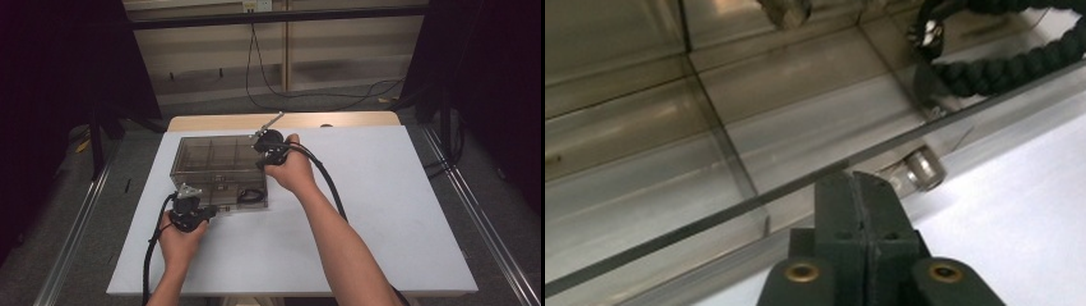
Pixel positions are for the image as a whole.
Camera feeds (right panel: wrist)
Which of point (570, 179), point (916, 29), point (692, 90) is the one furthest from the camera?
point (916, 29)

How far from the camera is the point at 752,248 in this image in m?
0.115

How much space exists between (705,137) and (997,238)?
0.340 feet

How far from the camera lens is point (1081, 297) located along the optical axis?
0.130 meters

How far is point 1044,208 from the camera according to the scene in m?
0.145

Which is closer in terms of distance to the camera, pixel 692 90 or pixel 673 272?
pixel 673 272

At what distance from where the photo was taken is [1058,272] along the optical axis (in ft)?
0.438

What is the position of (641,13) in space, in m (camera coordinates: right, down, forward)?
(-0.040, -0.031, 0.095)

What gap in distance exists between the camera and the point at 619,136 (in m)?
0.134

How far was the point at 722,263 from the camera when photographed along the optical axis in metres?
0.112

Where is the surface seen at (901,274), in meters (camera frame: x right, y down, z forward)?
(0.014, 0.020, 0.065)

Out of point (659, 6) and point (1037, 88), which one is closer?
point (659, 6)

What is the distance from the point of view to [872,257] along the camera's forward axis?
66mm

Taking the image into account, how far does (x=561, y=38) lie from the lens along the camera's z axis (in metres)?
0.091

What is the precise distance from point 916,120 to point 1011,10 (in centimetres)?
6.3

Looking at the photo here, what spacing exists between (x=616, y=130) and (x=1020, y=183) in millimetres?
141

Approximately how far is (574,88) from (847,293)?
12.1 centimetres
